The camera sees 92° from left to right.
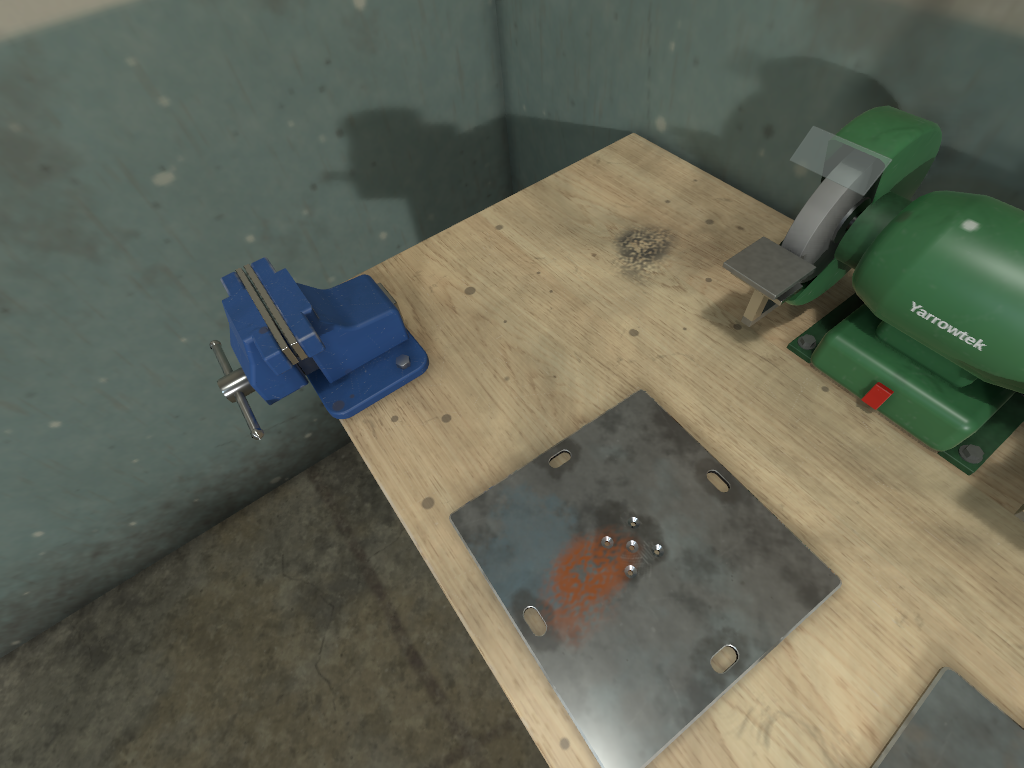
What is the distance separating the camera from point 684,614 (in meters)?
0.414

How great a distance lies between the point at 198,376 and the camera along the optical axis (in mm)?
1111

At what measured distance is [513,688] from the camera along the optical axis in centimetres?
40.0

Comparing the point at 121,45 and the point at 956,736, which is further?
the point at 121,45

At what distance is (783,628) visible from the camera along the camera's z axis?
0.403m

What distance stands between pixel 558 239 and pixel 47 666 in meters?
1.683

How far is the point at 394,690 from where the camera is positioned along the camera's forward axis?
118.8 centimetres

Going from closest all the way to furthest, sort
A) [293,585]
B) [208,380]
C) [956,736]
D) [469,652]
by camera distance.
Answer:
[956,736], [208,380], [469,652], [293,585]

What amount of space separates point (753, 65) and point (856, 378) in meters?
0.416

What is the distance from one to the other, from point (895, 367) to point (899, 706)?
0.948 ft

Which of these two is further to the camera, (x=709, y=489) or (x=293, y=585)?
(x=293, y=585)

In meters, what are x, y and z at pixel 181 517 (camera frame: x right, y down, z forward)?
(-0.910, 0.368, 1.363)

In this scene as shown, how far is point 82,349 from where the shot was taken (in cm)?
92.9

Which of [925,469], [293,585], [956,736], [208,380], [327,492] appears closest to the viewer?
[956,736]

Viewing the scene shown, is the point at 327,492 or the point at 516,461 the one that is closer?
the point at 516,461

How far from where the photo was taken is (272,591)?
134.4cm

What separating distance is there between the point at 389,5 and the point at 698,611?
1.028 metres

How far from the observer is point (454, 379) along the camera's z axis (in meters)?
0.579

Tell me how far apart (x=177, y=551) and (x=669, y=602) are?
1.523 m

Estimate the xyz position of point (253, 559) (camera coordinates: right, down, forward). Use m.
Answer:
(-0.731, 0.496, 1.398)

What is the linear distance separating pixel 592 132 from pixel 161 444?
1.182 m

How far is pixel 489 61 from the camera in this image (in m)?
1.035

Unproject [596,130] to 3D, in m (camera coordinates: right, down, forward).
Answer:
(0.157, -0.472, 0.921)
